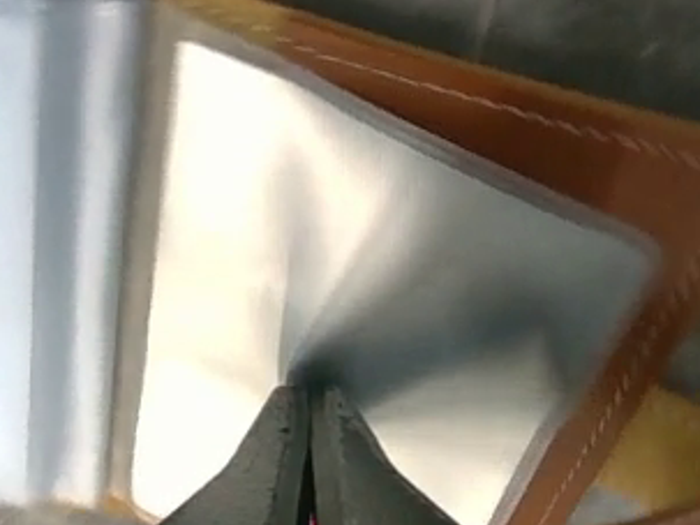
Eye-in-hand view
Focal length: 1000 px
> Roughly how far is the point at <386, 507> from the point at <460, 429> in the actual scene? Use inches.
1.9
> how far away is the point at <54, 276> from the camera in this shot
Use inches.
5.7
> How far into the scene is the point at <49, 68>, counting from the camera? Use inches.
4.9
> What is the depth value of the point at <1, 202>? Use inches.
5.4
